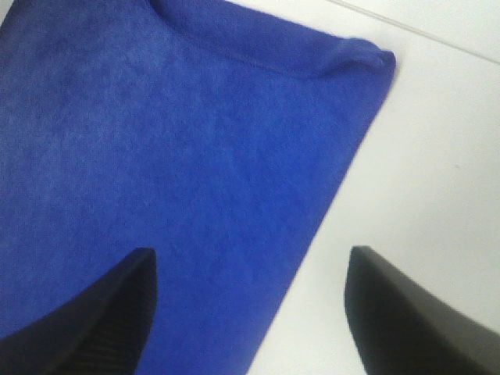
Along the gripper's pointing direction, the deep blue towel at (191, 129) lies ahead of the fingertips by 21.4 cm.
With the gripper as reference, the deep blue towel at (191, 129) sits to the left.
